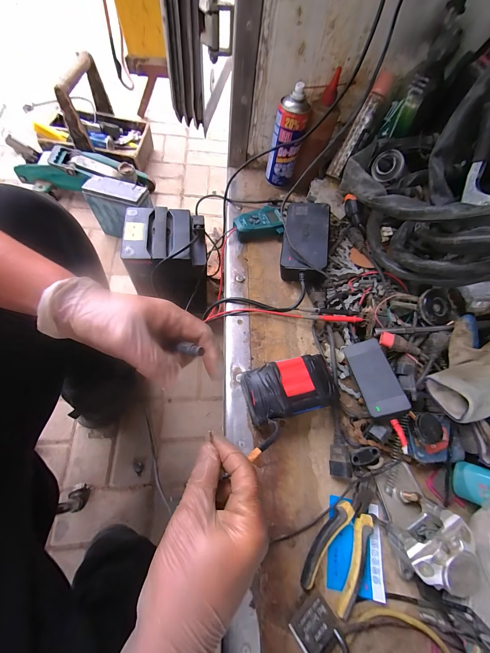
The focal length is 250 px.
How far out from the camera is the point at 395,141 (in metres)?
0.48

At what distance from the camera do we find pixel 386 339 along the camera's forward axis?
0.41m

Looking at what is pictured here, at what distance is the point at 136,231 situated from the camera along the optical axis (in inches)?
22.03

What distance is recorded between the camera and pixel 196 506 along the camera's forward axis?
177 millimetres

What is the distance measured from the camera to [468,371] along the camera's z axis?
14.37 inches

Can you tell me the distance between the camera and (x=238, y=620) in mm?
287

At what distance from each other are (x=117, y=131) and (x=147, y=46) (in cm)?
34.6

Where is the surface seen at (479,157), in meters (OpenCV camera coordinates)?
(0.362, -0.260, 0.384)

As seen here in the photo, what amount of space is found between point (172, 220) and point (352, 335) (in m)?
0.47

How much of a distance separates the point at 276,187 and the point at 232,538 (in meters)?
0.66

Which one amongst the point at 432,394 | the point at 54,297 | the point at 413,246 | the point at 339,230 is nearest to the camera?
the point at 54,297

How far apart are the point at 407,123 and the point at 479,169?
213 millimetres

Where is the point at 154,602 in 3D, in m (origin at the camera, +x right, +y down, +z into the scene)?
(-0.053, 0.163, 0.148)

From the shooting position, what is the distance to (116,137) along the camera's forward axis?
953 millimetres

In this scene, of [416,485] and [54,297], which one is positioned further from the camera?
[416,485]

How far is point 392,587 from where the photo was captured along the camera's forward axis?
1.025ft

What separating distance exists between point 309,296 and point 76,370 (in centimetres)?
47.1

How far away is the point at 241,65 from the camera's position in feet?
1.58

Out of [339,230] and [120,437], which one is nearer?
[339,230]

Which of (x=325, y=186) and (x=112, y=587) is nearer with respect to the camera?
(x=112, y=587)

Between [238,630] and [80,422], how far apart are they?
0.50 metres

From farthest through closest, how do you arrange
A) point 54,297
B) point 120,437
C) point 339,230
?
1. point 120,437
2. point 339,230
3. point 54,297

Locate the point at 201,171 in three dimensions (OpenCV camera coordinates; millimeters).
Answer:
(-181, -650, 1050)
